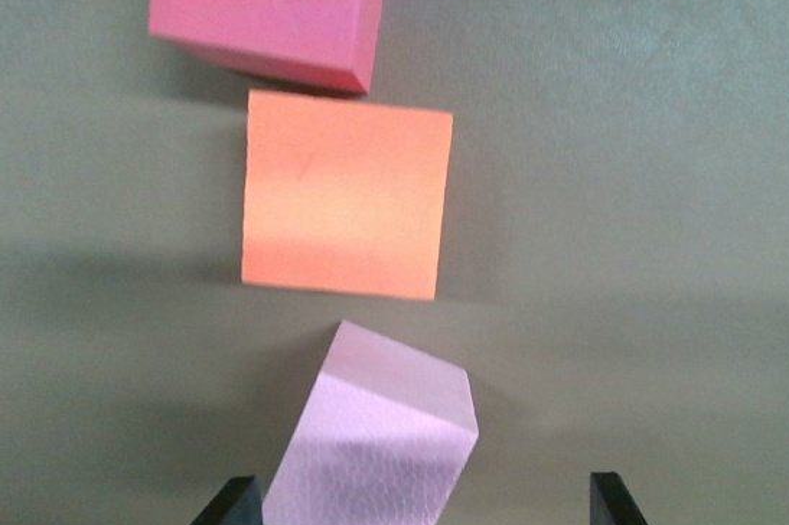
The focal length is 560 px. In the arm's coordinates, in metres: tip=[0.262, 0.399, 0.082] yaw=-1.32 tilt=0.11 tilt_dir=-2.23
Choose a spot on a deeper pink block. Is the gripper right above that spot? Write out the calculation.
Deeper pink block: at (270, 5)
Going straight down, the gripper lands at: (427, 438)
Offset right in the image ≈ -0.042 m
Offset up in the image ≈ 0.138 m
Image right, in the arm's axes = (cos(yaw), sin(yaw)) = (cos(-1.32), sin(-1.32)) = (0.248, -0.969)
Image up, in the arm's axes = (-sin(yaw), cos(yaw)) = (0.969, 0.248)
Move = offset right × image right + offset up × image up = -0.042 × (0.248, -0.969) + 0.138 × (0.969, 0.248) = (0.123, 0.075) m
New position = tip + move = (0.262, 0.399) + (0.123, 0.075) = (0.385, 0.474) m
Distance to move = √(0.123² + 0.075²) = 0.144 m
Lined up (within 0.02 m)? 0.144 ≥ 0.02, so no
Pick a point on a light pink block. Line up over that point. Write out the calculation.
Light pink block: at (371, 447)
Going straight down, the gripper lands at: (427, 438)
Offset right in the image ≈ -0.019 m
Offset up in the image ≈ -0.002 m
Image right, in the arm's axes = (cos(yaw), sin(yaw)) = (cos(-1.32), sin(-1.32)) = (0.248, -0.969)
Image up, in the arm's axes = (-sin(yaw), cos(yaw)) = (0.969, 0.248)
Move = offset right × image right + offset up × image up = -0.019 × (0.248, -0.969) + (-0.002) × (0.969, 0.248) = (-0.007, 0.018) m
New position = tip + move = (0.262, 0.399) + (-0.007, 0.018) = (0.255, 0.417) m
Distance to move = √((-0.007)² + 0.018²) = 0.019 m
Lined up before the move (within 0.02 m)? 0.019 < 0.02, so yes
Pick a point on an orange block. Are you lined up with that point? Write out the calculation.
Orange block: at (345, 195)
Going straight down, the gripper lands at: (427, 438)
Offset right in the image ≈ -0.023 m
Offset up in the image ≈ 0.082 m
Image right, in the arm's axes = (cos(yaw), sin(yaw)) = (cos(-1.32), sin(-1.32)) = (0.248, -0.969)
Image up, in the arm's axes = (-sin(yaw), cos(yaw)) = (0.969, 0.248)
Move = offset right × image right + offset up × image up = -0.023 × (0.248, -0.969) + 0.082 × (0.969, 0.248) = (0.074, 0.043) m
New position = tip + move = (0.262, 0.399) + (0.074, 0.043) = (0.336, 0.442) m
Distance to move = √(0.074² + 0.043²) = 0.086 m
Lined up (within 0.02 m)? 0.086 ≥ 0.02, so no
